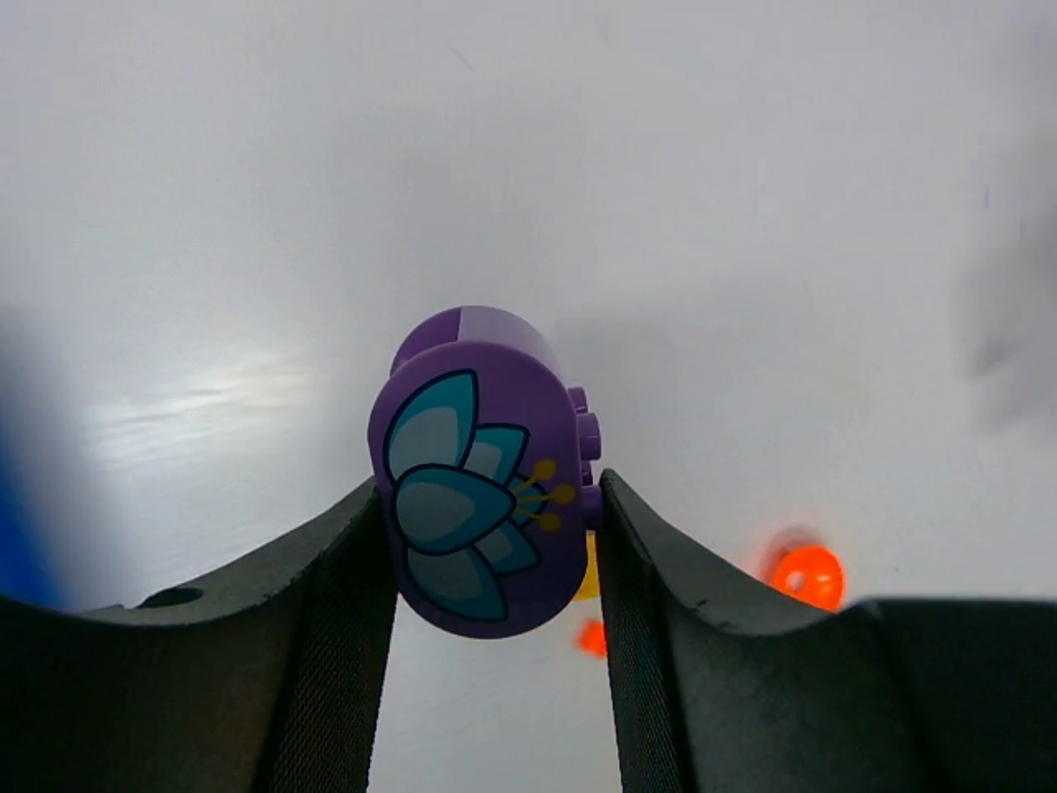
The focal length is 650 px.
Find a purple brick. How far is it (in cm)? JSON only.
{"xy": [476, 422], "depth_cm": 12.0}
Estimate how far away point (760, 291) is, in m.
0.374
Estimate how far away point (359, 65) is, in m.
0.317
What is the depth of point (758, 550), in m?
0.375
